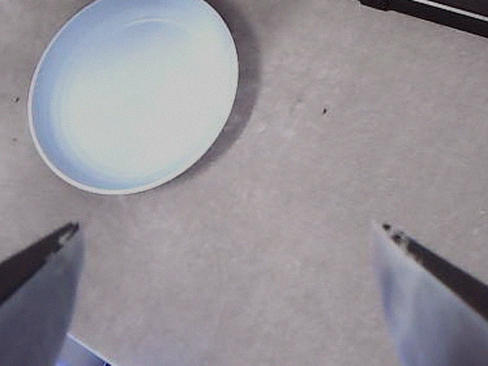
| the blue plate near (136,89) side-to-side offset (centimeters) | left: 9.3 |
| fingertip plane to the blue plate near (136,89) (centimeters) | 39.8 |
